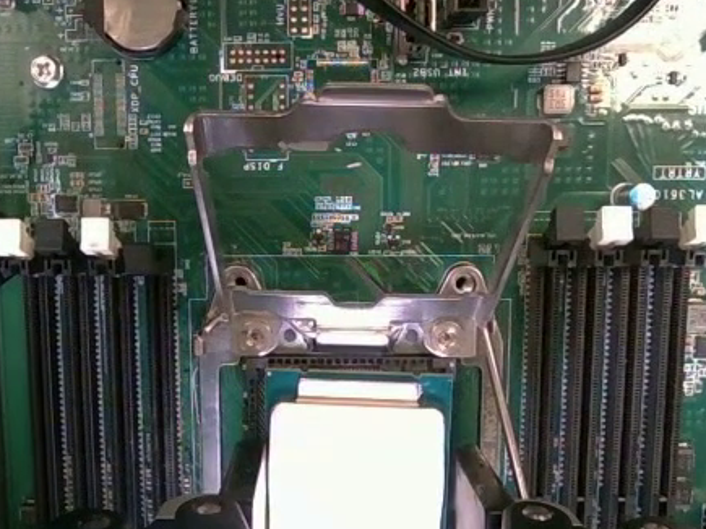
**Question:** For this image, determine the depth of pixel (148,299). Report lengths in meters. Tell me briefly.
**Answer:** The image puts pixel (148,299) at a depth of 0.156 m.

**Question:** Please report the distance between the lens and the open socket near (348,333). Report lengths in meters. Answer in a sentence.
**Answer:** From the lens, the open socket near (348,333) is about 0.154 m away.

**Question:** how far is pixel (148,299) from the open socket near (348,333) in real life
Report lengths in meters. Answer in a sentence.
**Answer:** The real-world distance between the open socket near (348,333) and pixel (148,299) is approximately 0.050 m.

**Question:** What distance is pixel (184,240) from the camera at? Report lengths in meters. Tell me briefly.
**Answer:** The depth of pixel (184,240) is 0.158 m.

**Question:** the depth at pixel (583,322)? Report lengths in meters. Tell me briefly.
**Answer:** The depth at pixel (583,322) is 0.160 m.

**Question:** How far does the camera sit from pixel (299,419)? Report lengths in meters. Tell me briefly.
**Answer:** The z-distance from the camera to pixel (299,419) is 0.139 m.

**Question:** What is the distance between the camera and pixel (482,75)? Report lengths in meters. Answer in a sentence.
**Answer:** The distance from the camera to pixel (482,75) comes out to 0.157 m.

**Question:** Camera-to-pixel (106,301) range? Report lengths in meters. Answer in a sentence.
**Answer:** Seen from the camera, pixel (106,301) lies at a depth of 0.155 m.

